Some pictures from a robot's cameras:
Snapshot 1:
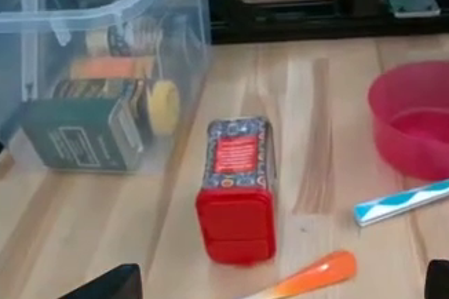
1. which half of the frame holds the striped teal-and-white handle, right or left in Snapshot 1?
right
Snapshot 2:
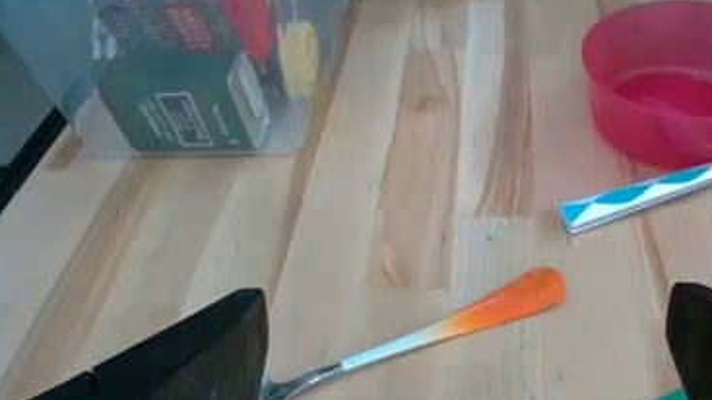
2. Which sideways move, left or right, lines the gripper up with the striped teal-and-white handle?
right
